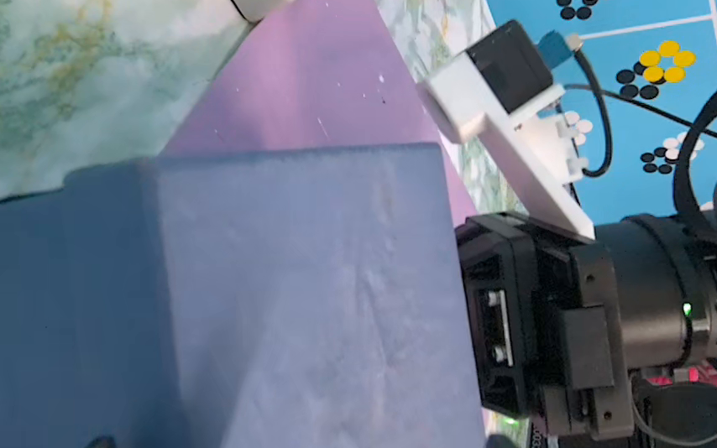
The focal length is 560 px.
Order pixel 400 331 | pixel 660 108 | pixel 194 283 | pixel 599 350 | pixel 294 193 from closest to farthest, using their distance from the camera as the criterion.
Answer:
pixel 194 283
pixel 294 193
pixel 400 331
pixel 599 350
pixel 660 108

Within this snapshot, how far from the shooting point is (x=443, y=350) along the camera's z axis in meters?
0.17

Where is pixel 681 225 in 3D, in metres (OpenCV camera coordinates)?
(0.135, -0.002, 0.259)

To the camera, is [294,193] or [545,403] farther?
[545,403]

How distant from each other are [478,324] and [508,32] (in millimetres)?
111

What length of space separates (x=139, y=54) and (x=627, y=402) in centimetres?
20.3

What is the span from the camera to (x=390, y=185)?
0.16 m

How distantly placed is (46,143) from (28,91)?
0.01 metres

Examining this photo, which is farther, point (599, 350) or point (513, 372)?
point (513, 372)

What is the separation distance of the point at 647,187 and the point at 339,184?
0.65m

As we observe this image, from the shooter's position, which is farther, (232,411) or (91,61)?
(91,61)

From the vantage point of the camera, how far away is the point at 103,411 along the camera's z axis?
103 mm

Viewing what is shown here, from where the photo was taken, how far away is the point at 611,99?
0.63 m

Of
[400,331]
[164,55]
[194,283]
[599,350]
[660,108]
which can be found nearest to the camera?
[194,283]

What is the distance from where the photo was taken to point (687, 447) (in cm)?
43.1

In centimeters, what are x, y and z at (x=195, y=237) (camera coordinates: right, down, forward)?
(-2.9, 0.1, 9.7)

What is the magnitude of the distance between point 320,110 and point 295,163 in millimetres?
157

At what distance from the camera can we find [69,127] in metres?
0.16

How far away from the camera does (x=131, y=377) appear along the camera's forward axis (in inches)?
3.80

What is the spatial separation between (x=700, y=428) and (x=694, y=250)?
9.28 inches

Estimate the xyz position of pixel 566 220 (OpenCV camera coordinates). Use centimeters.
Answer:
(8.2, -0.4, 24.2)

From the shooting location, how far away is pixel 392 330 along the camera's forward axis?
0.499ft

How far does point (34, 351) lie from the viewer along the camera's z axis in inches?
4.62
